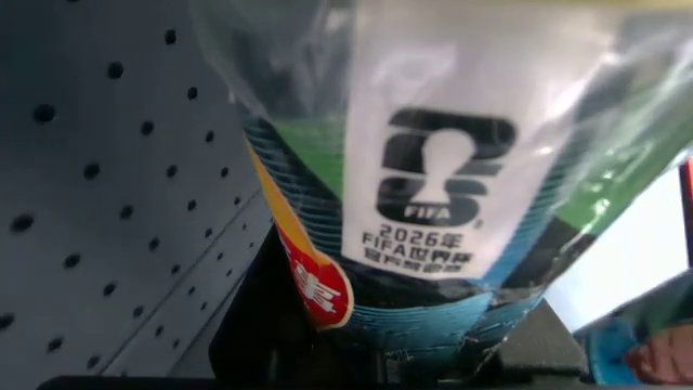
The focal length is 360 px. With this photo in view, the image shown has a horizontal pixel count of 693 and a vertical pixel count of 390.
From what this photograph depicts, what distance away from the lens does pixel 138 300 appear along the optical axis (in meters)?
0.163

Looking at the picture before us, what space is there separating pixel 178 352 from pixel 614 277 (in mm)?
313

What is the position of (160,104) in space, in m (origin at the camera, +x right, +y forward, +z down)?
(-0.071, 0.135, -0.037)

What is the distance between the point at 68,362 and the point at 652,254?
15.33 inches

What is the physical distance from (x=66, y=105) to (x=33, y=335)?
0.082 m

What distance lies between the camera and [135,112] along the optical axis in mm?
127

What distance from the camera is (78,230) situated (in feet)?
0.404

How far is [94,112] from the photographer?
0.372 feet

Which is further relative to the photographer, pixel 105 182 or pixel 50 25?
pixel 105 182

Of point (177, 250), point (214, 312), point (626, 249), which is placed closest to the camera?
point (177, 250)

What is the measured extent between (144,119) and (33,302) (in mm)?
73

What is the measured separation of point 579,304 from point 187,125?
279mm

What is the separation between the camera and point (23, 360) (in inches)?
4.84

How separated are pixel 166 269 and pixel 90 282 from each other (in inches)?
1.51

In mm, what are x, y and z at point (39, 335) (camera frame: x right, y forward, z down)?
(-109, 125, 48)

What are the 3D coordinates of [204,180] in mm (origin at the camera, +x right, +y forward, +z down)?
(-70, 174, -10)

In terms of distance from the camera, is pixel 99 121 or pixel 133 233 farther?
pixel 133 233

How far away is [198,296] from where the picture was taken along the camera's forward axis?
0.207 m

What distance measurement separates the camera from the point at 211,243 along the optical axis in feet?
0.652

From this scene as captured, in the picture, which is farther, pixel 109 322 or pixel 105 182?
pixel 109 322

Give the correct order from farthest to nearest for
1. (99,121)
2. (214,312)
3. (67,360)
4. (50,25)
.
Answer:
(214,312) > (67,360) > (99,121) > (50,25)

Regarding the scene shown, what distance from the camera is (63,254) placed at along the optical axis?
0.121m

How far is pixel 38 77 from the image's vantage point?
9.6cm
